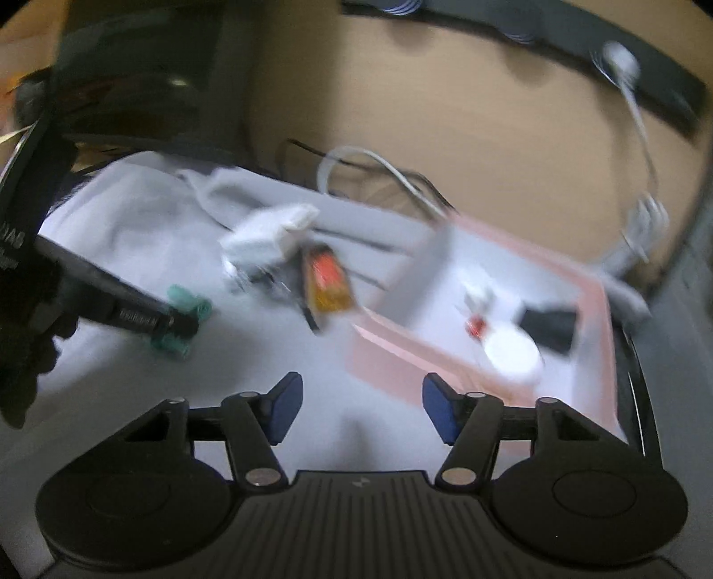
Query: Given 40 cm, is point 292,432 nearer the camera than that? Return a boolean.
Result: True
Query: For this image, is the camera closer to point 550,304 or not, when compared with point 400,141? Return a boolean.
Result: True
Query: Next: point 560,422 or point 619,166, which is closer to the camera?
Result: Point 560,422.
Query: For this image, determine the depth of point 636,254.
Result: 30.0 cm.
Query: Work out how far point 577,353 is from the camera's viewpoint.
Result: 29.3 cm.
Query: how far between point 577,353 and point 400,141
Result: 34.0 cm.
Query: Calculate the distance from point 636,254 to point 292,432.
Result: 41.8 cm.
